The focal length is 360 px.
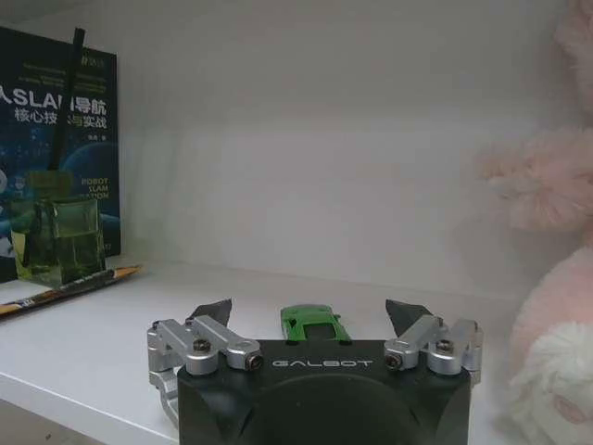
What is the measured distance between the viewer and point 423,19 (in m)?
0.30

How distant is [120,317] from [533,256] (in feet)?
1.11

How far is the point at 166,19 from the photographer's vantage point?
0.41m

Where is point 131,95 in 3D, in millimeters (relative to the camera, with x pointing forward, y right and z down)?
(450, -201, -163)

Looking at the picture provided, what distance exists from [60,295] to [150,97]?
249 millimetres

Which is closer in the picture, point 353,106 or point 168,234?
point 353,106

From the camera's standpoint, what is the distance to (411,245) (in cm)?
33.5

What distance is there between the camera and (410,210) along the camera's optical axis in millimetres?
331

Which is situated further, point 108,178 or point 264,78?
point 108,178

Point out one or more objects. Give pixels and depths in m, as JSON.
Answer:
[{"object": "green toy car", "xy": [310, 323], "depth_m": 0.222}]

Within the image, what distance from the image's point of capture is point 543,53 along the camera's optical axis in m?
0.27

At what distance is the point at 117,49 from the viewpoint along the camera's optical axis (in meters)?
0.45

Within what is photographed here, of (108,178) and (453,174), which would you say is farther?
(108,178)

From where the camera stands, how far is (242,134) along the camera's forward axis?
39.2 centimetres

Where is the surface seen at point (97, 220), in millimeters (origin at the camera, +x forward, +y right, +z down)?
(375, -203, -5)

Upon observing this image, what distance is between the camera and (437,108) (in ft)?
1.01

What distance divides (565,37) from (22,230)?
503 mm

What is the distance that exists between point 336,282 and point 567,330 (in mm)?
244
